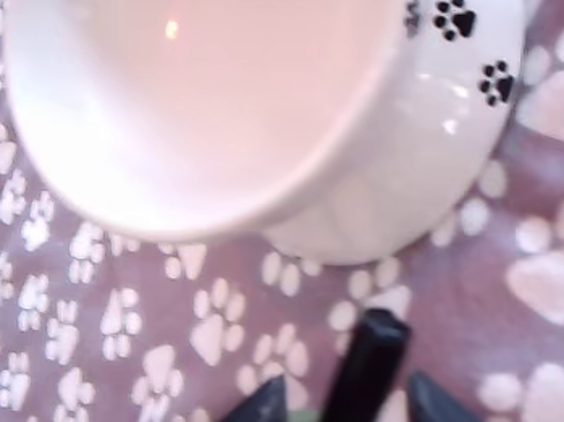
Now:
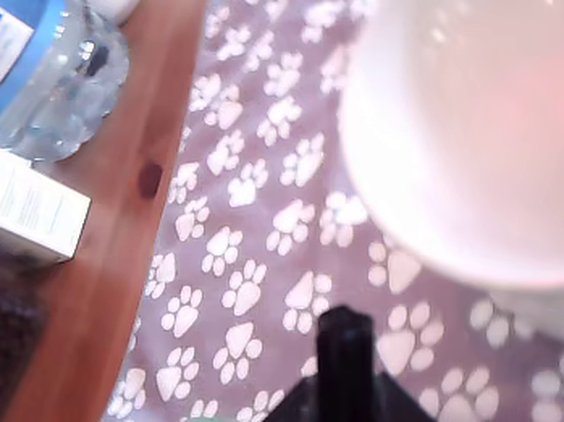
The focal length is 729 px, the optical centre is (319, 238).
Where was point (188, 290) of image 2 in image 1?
[14, 356]
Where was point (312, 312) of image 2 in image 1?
[127, 332]
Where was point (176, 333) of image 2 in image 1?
[15, 407]
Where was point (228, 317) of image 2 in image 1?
[56, 370]
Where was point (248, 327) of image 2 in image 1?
[75, 373]
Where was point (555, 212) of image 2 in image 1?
[267, 131]
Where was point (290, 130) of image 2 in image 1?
hidden
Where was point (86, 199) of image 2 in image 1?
out of view
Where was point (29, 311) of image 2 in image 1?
out of view
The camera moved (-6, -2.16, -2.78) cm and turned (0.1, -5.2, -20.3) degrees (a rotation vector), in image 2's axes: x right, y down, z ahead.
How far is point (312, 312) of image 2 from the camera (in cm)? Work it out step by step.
Same point in image 1: (127, 332)
Lens distortion: small
With the camera's turn undone = (127, 332) rotated by (-0.1, 5.2, 20.3) degrees = (175, 272)
Shift in x = 175 − 312 = -137 px
Pixels from centre = 175 − 319 = -144 px
Depth = (focal length × move right − pixels from centre × move ahead) ÷ shift = (729 × (-6) − (-144) × (-2.78)) ÷ (-137) = (-4374 − 400.32) ÷ (-137) = -4774.32 ÷ (-137) = 34.8 cm
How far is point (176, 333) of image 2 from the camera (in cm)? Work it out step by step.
Same point in image 1: (15, 407)
Lens distortion: small
With the camera's turn undone = (15, 407) rotated by (-0.1, 5.2, 20.3) degrees = (51, 302)
Shift in x = 51 − 176 = -125 px
Pixels from centre = 51 − 319 = -268 px
Depth = (focal length × move right − pixels from centre × move ahead) ÷ shift = (729 × (-6) − (-268) × (-2.78)) ÷ (-125) = (-4374 − 745.04) ÷ (-125) = -5119.04 ÷ (-125) = 41.0 cm
